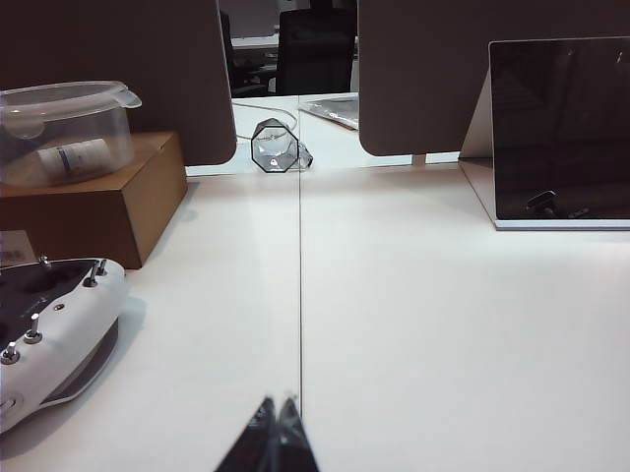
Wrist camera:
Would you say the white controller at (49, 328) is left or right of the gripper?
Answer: Left
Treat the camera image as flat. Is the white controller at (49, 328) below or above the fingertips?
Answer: Above
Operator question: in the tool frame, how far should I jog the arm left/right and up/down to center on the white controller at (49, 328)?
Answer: 0.176 meters left, 0.121 meters down
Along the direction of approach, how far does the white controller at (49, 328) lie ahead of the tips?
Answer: 0.168 meters
